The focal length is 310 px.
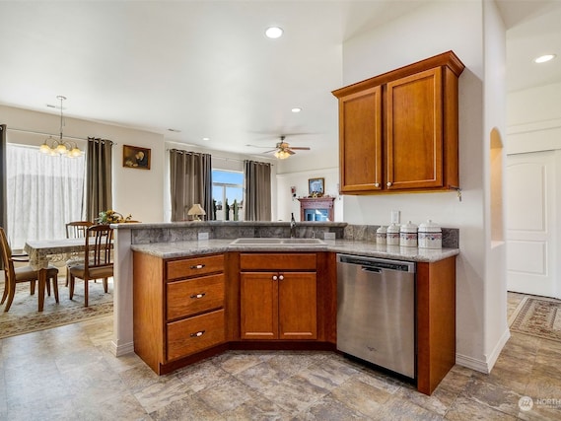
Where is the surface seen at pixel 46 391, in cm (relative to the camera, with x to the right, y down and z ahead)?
(-150, 116, 193)

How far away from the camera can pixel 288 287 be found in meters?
2.43

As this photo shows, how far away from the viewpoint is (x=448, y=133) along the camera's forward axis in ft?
7.21

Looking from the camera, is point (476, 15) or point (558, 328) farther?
point (558, 328)

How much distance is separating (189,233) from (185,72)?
2.03m

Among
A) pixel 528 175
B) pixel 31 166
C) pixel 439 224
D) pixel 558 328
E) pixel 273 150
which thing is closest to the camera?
pixel 439 224

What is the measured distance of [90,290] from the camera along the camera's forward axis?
14.3 feet

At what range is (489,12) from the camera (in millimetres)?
2329

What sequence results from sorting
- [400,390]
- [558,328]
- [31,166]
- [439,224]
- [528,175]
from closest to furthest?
[400,390] < [439,224] < [558,328] < [528,175] < [31,166]

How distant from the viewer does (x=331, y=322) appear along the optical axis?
95.2 inches

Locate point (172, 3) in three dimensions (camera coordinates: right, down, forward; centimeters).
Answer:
(-86, -165, 241)

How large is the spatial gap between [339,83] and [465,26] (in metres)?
1.89

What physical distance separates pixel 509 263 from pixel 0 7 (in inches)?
245

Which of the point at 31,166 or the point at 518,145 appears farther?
the point at 31,166

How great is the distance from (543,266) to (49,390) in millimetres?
5312

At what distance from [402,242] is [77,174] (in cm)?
556

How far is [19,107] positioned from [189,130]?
2.72 meters

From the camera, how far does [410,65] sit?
2237mm

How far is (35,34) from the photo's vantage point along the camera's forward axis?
2798 mm

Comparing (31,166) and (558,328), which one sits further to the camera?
(31,166)

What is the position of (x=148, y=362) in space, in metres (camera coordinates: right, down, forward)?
(-0.99, 1.13, 2.27)

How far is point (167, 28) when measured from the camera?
2.75 metres

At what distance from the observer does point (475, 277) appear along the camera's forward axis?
223 cm
